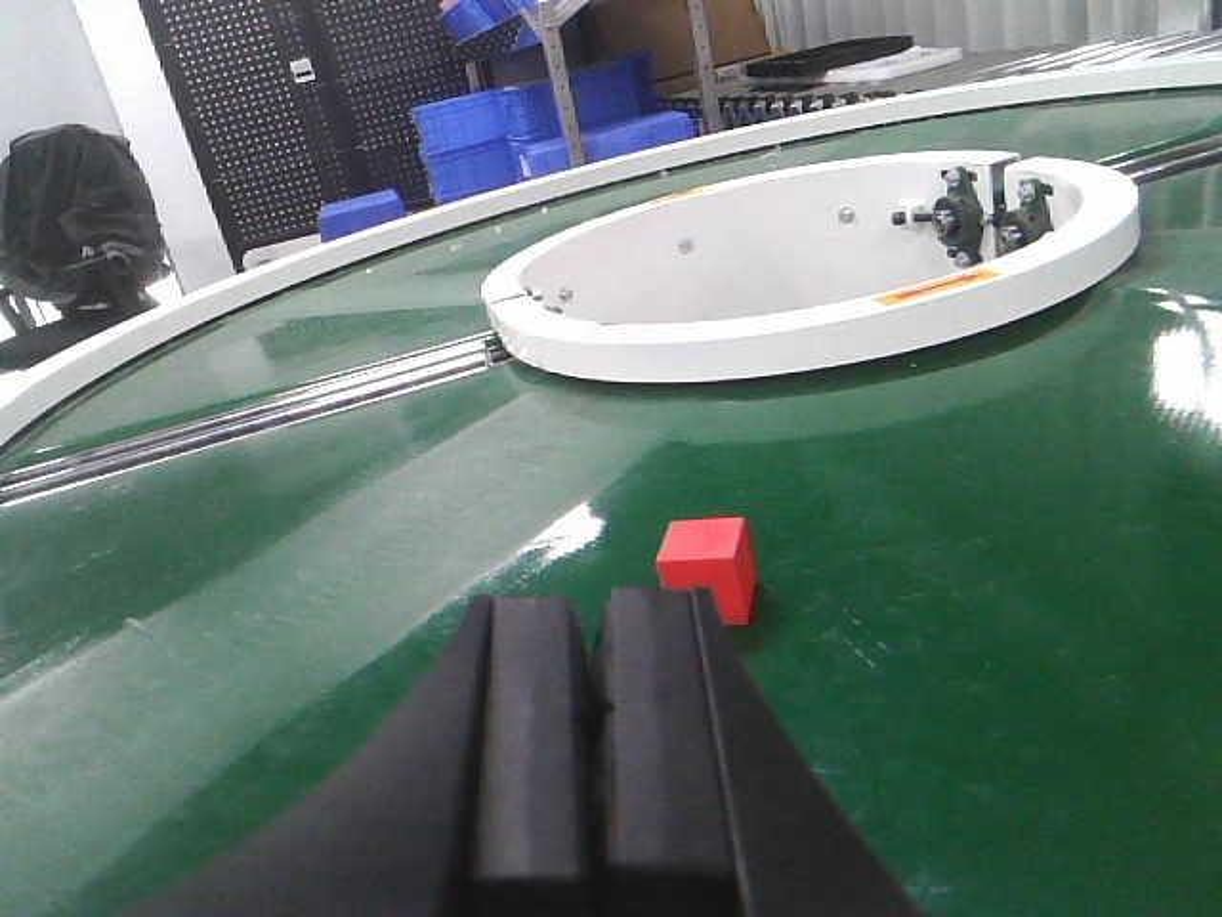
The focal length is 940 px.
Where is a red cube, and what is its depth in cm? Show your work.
Location: (707, 553)
Edges: (657, 571), (755, 571)
Size in the image = 755 − 657 = 98 px
Physical size ≈ 4.4 cm
Distance from the camera = focal length × physical size ÷ size in the image = 940 × 4.4 ÷ 98 = 42.2 cm
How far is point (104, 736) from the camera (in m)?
0.436
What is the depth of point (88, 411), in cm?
100.6
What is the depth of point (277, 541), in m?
0.591
